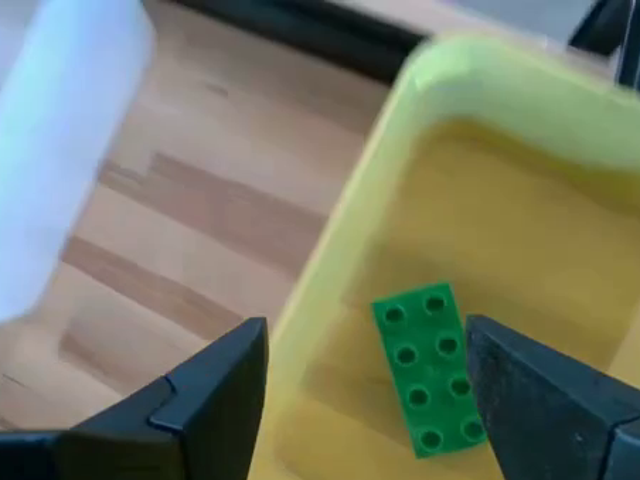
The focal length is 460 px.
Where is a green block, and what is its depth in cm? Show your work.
Position in the image: (418, 316)
Edge pixels: (410, 292), (456, 448)
Apparent span = √((456 - 410)² + (448 - 292)²) = 163 px
Actual span ≈ 6.2 cm
Distance = focal length · actual span / apparent span = 460 · 6.2 / 163 = 17.5 cm
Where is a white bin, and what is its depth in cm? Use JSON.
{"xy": [33, 58], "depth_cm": 16.3}
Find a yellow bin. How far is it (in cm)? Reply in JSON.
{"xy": [540, 193], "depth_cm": 19.3}
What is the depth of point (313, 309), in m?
0.19
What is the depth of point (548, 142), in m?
0.17
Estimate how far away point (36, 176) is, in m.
0.19
